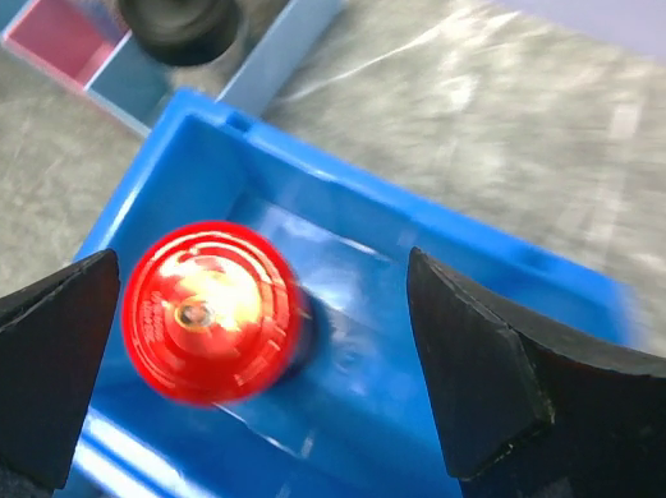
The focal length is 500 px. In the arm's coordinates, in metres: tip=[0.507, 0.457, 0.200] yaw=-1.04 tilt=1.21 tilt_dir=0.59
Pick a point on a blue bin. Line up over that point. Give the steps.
Blue bin: at (341, 437)
Going straight down, the gripper lands at: (276, 282)
Error right in the picture ≈ 0.014 m
Error up in the picture ≈ -0.065 m
Picture right, in the arm's axes = (cos(yaw), sin(yaw)) = (cos(-1.04), sin(-1.04)) = (0.506, -0.862)
Picture up, in the arm's axes = (-sin(yaw), cos(yaw)) = (0.862, 0.506)
Move = error right × picture right + error up × picture up = 0.014 × (0.506, -0.862) + (-0.065) × (0.862, 0.506) = (-0.049, -0.045) m
Target = tip + move = (0.507, 0.457) + (-0.049, -0.045) = (0.458, 0.412) m
Distance to move = √((-0.049)² + (-0.045)²) = 0.067 m
Lined up before the move (within 0.02 m)? 0.067 ≥ 0.02, so no
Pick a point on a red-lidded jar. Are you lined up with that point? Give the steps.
Red-lidded jar: at (217, 324)
Going straight down, the gripper lands at: (276, 282)
Error right in the picture ≈ -0.021 m
Error up in the picture ≈ -0.014 m
Picture right, in the arm's axes = (cos(yaw), sin(yaw)) = (cos(-1.04), sin(-1.04)) = (0.506, -0.862)
Picture up, in the arm's axes = (-sin(yaw), cos(yaw)) = (0.862, 0.506)
Move = error right × picture right + error up × picture up = -0.021 × (0.506, -0.862) + (-0.014) × (0.862, 0.506) = (-0.023, 0.011) m
Target = tip + move = (0.507, 0.457) + (-0.023, 0.011) = (0.484, 0.468) m
Distance to move = √((-0.023)² + 0.011²) = 0.025 m
Lined up (within 0.02 m)? 0.025 ≥ 0.02, so no
